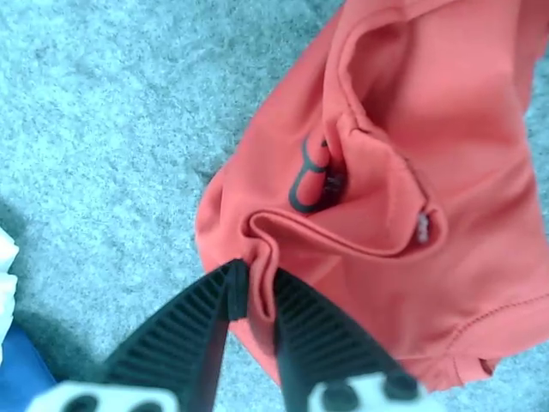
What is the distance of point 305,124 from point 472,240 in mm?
93

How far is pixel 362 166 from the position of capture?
147 mm

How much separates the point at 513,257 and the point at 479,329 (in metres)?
0.039

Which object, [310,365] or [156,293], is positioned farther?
[156,293]

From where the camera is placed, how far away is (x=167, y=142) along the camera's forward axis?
7.16 inches

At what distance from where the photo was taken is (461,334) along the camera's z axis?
0.190m

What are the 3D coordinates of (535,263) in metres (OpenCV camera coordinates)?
(0.119, 0.025, 0.175)

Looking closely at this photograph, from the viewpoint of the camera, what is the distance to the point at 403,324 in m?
0.185

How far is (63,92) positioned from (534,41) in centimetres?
19.6

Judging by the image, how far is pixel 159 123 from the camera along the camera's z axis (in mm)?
179

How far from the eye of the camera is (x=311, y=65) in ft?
0.480

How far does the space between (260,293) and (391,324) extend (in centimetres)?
9.3

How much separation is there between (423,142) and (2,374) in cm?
23.1

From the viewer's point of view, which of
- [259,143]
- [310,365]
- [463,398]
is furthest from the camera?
[463,398]

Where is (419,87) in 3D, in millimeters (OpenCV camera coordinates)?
(56, -46, 150)

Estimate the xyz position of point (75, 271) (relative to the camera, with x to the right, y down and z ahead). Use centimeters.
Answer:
(-10.5, 3.4, 20.7)

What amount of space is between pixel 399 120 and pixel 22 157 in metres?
0.173

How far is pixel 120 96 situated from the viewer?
17.5cm

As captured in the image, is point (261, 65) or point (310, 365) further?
point (261, 65)

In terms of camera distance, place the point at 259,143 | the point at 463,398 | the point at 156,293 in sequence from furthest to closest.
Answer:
the point at 463,398 > the point at 156,293 > the point at 259,143

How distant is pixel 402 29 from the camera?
0.142 metres

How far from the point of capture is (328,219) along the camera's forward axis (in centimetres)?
14.9

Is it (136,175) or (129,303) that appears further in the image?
(129,303)
